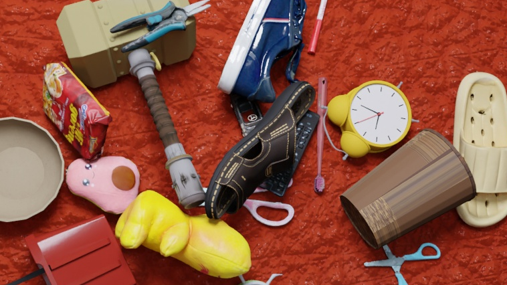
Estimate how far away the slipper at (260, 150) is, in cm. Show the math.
Opposite edges: (315, 93), (205, 214)
Real size parallel to the image plane: about 23.8 cm
Size in the image = sqrt((315 - 205)^2 + (214 - 93)^2) = 164 px
Focal length: about 610 px
Distance from the camera = focal length * real size / size in the image = 610 * 23.8 / 164 = 88.5 cm
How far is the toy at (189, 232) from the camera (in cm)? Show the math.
Opposite edges: (119, 217), (251, 260)
Real size parallel to the image plane: about 20.1 cm
Size in the image = sqrt((251 - 119)^2 + (260 - 217)^2) = 139 px
Distance from the camera = focal length * real size / size in the image = 610 * 20.1 / 139 = 88.2 cm
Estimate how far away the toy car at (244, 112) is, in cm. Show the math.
Opposite edges: (230, 94), (246, 135)
Real size parallel to the image plane: about 7.0 cm
Size in the image = sqrt((246 - 230)^2 + (135 - 94)^2) = 44 px
Distance from the camera = focal length * real size / size in the image = 610 * 7.0 / 44 = 97.0 cm
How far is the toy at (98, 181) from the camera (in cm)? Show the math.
Opposite edges: (65, 181), (139, 181)
Real size parallel to the image plane: about 11.1 cm
Size in the image = 139 - 65 = 74 px
Distance from the camera = focal length * real size / size in the image = 610 * 11.1 / 74 = 91.5 cm
